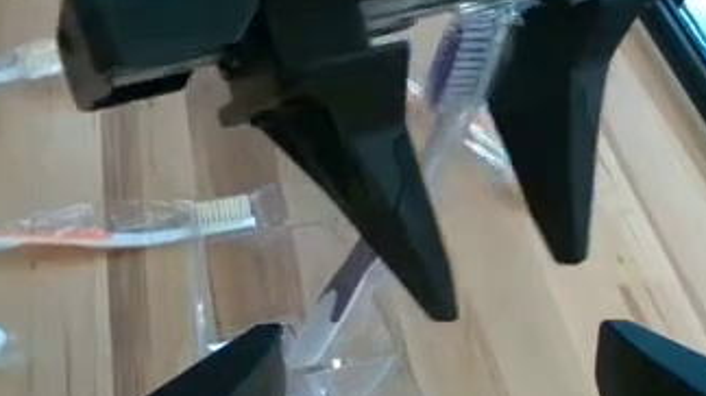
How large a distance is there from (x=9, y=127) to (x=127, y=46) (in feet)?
0.86

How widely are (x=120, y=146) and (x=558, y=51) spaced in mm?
246

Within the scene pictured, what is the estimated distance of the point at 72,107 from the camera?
373 millimetres

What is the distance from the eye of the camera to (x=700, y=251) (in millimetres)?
421

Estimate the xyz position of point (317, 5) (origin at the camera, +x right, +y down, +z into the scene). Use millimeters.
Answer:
(-7, -41, 152)

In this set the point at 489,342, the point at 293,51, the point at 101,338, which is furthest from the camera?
the point at 489,342

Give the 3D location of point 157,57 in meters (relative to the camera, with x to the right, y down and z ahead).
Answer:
(-0.035, -0.026, 0.132)

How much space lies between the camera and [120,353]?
301mm

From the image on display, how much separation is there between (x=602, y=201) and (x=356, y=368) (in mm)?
199

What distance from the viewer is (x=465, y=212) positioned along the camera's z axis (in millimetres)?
396

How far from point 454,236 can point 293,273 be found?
3.68 inches

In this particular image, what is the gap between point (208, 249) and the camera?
1.119ft

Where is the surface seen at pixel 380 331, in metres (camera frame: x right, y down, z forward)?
(0.013, 0.065, 0.337)

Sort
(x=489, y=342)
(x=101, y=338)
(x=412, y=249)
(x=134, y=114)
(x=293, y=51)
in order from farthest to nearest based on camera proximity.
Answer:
(x=134, y=114) → (x=489, y=342) → (x=101, y=338) → (x=412, y=249) → (x=293, y=51)

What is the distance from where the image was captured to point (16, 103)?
1.203 feet

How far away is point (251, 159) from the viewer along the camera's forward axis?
1.251ft

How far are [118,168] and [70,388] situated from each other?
0.12 m

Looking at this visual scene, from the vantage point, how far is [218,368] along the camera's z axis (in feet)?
0.28

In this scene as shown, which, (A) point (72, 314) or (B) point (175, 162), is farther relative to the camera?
(B) point (175, 162)

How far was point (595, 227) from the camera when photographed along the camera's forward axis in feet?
1.35

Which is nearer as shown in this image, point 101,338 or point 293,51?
point 293,51

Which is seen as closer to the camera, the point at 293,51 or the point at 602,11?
the point at 293,51

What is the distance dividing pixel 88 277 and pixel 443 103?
0.637 feet
